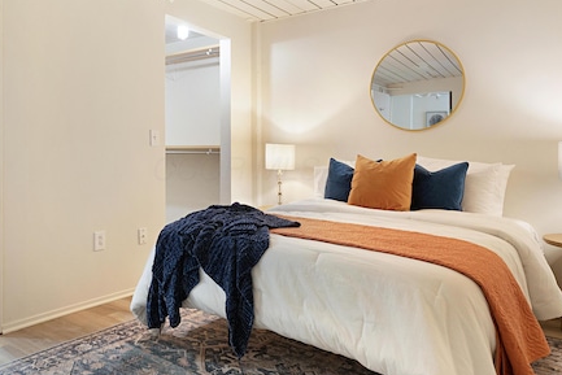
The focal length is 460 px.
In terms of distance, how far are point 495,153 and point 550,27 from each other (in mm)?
888

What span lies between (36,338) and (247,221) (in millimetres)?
1335

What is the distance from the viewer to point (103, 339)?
2.43m

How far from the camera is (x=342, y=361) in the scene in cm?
230

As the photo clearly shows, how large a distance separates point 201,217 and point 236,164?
6.28 feet

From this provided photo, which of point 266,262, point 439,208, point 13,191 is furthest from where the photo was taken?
point 439,208

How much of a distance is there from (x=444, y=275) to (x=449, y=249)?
1.01 ft

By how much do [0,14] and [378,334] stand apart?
248cm

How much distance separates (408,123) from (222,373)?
2.45 meters

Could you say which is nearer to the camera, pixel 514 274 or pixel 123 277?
pixel 514 274

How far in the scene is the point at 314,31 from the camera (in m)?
4.11

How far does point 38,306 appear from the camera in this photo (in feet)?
8.68

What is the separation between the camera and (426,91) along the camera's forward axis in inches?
144

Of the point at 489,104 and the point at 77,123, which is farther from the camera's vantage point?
the point at 489,104

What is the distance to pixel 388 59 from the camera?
12.4 feet

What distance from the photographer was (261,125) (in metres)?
4.47

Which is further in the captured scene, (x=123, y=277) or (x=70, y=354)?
(x=123, y=277)

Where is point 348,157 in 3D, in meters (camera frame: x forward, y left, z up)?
(3.98, -0.57, 0.26)

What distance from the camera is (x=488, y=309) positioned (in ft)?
5.78

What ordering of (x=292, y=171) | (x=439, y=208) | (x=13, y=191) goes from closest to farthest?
1. (x=13, y=191)
2. (x=439, y=208)
3. (x=292, y=171)

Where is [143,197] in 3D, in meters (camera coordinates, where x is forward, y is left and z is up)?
(3.34, 1.03, -0.08)

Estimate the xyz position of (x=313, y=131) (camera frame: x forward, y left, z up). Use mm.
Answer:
(4168, -284, 510)

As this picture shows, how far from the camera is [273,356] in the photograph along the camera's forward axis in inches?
91.4
